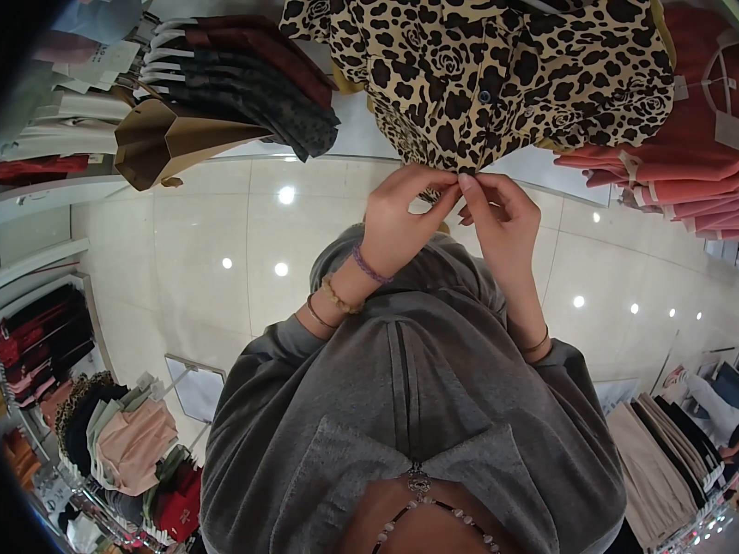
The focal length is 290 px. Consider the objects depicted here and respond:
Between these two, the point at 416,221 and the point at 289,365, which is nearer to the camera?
the point at 416,221

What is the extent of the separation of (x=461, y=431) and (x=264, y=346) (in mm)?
255

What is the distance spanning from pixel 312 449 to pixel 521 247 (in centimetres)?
23.1

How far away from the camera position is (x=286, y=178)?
1.415 m

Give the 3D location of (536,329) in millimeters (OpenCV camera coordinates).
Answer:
(188, 60, 279)

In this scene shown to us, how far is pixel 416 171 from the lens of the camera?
23.9 cm

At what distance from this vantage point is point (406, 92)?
247mm

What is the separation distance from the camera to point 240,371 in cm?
29.6

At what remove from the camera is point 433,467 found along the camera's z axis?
146 mm

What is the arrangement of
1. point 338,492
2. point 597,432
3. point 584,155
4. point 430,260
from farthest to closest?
1. point 584,155
2. point 430,260
3. point 597,432
4. point 338,492

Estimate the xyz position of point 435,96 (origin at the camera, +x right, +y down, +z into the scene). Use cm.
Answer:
(5.7, -17.2, 22.5)

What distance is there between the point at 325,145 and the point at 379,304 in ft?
2.596

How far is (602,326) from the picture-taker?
173.9 cm

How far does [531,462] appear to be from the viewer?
0.478 ft

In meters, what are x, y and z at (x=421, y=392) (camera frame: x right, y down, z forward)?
(0.037, 0.085, 0.193)

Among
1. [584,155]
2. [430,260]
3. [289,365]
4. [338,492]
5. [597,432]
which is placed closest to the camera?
[338,492]

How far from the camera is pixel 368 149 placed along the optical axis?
1226 millimetres

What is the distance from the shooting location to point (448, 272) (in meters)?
0.368

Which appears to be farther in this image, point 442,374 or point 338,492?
point 442,374

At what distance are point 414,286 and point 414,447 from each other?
21.8 centimetres

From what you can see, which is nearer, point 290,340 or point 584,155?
point 290,340

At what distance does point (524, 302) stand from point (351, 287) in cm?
18.2

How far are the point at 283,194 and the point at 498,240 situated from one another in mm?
1424
